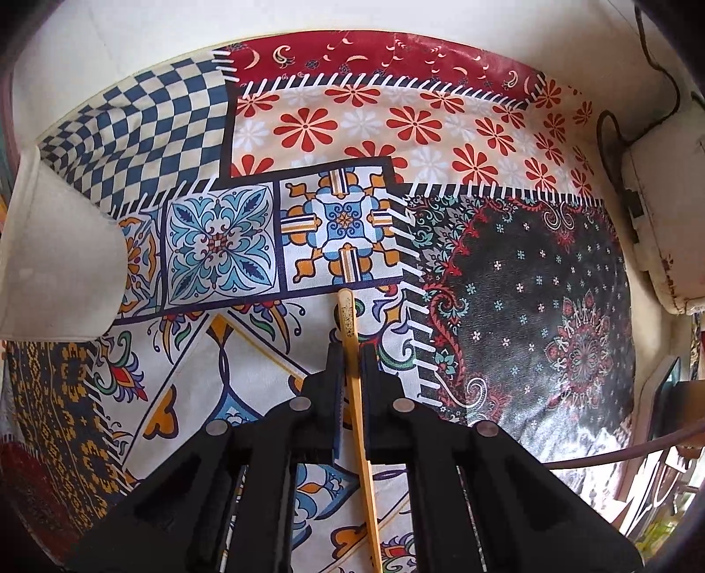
viewer distance to the yellow chopstick (centimetres) ... 12.7
the point at [512, 146] distance from viewpoint (centimetres) ... 17.4
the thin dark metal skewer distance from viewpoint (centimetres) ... thin dark metal skewer not found
